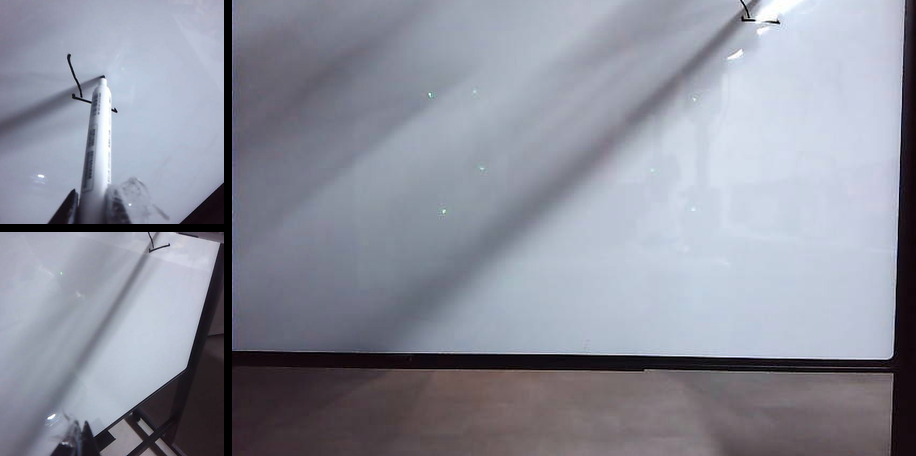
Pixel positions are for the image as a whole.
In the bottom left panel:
What's the approach-axis offset to the hook at (157,246) from the fingertips?
Answer: Approx. 0.283 m.
In the eye-in-hand camera, how far vertically is the hook at (157,246) from the gripper's approach line?
Answer: Up 0.054 m.
Compute the lateral displacement of the hook at (157,246) from the center of the fingertips.
Answer: Right 0.092 m.
